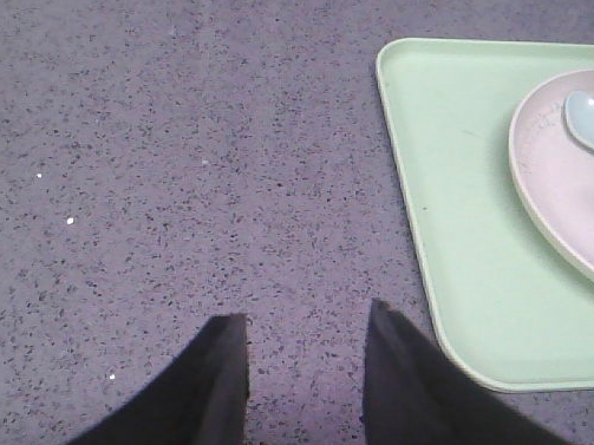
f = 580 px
nearer of the spot at <248, 259> and the spot at <366, 159> ... The spot at <248, 259>.
camera depth of the spot at <521, 192> ... 13 inches.
lens-to-spot at <287, 326> distance ... 12 inches.
